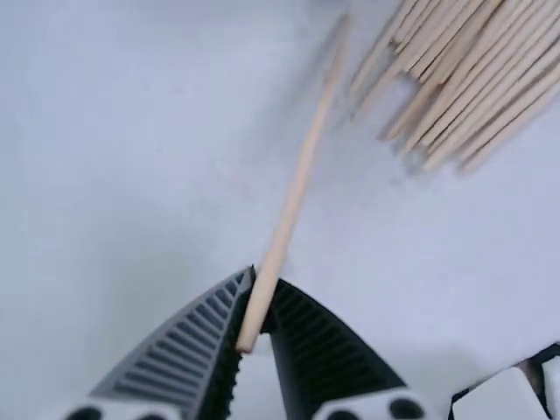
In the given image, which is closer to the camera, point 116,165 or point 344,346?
point 344,346

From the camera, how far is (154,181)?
26.8 cm

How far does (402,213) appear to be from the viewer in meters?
0.234

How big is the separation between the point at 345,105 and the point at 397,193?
0.060m

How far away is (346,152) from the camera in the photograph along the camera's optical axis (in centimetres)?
23.3

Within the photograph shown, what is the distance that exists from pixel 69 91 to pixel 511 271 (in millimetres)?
296

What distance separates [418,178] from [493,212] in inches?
1.74

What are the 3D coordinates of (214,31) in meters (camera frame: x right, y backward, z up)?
(-0.033, -0.237, 0.103)

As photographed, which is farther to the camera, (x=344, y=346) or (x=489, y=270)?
(x=489, y=270)

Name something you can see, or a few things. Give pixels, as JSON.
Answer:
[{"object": "single chopstick", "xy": [297, 184]}]

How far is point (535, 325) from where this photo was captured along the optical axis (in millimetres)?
228

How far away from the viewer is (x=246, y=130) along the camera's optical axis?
0.804 feet

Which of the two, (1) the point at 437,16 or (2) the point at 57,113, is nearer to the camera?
(1) the point at 437,16

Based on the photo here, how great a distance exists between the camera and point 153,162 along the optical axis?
0.265 metres

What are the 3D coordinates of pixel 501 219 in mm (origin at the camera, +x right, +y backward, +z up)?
(128, -222, -8)

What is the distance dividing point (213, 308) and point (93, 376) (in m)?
0.259

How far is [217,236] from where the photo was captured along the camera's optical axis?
0.880 feet

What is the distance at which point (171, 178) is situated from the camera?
0.265 meters
